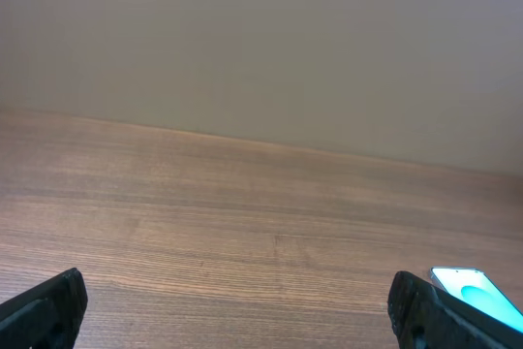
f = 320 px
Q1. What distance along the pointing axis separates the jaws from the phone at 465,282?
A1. Still 192 millimeters.

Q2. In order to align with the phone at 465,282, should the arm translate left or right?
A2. My answer: right.

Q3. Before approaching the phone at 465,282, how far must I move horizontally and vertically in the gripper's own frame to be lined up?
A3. Go 252 millimeters to the right and 191 millimeters down.

